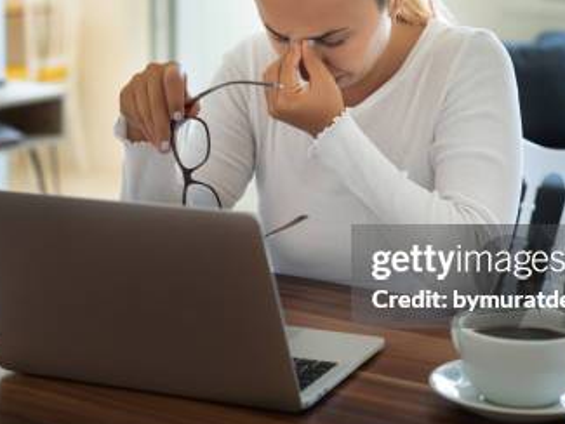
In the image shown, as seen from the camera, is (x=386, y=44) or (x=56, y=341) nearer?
(x=56, y=341)

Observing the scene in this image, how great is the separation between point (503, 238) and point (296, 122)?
310 millimetres

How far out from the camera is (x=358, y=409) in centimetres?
115

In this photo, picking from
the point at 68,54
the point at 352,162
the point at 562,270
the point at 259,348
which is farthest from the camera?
the point at 68,54

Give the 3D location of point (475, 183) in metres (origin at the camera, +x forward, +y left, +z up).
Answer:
(1.59, -0.24, 0.04)

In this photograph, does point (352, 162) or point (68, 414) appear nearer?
point (68, 414)

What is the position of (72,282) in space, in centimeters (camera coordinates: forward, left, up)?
(117, 19, -6)

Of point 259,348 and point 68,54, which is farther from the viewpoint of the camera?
point 68,54

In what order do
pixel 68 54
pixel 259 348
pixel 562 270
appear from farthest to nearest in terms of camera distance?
pixel 68 54 → pixel 562 270 → pixel 259 348

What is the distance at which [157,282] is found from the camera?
3.71 feet

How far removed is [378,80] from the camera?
1.77 meters

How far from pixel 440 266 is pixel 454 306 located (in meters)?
0.12

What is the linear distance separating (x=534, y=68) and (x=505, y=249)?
8.04 ft

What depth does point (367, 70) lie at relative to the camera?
1728 mm

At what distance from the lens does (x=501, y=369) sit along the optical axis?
109 cm

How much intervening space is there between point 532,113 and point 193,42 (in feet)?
4.11

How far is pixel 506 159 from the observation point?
1.60 metres

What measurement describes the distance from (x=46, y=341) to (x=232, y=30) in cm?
349

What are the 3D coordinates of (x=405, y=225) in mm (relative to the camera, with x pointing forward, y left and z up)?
(1549, -150, -16)

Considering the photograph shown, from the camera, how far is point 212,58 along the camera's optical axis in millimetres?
4554

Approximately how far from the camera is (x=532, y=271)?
2.18 meters

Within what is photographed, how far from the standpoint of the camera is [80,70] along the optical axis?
5753 millimetres

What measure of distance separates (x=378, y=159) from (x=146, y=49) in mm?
3451
